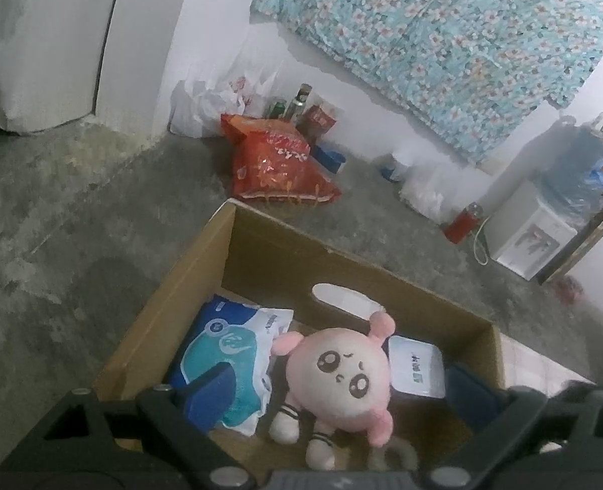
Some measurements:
How far does the open cardboard box seen at (266, 243) sit from the floral cloth seen at (443, 33) in cm? A rough figure will do. Digits only.
140
How far does the white tissue pack seen at (415, 364) sit from point (114, 10) in cm? A rough figure will do. Digits only.
135
How far does the red snack bag seen at (271, 161) sit from the pink plush toy seen at (345, 382) in cm? A rough figure will do. Digits only.
96
How far does point (318, 244) sit from point (139, 59) in cm? A rough figure will do. Digits only.
111
How far does point (508, 186) sit from point (544, 374) in cm? A rough figure will do. Digits only.
134
How far does point (372, 315) sit from point (461, 99) in cm? A rough figure will do. Digits only.
141
Depth of point (114, 10) minus depth of the pink plush toy seen at (345, 382) in cm? A rough figure will do. Digits only.
67
Which is farther away in this picture, the white tissue pack seen at (415, 364) or the floral cloth seen at (443, 33)?
floral cloth
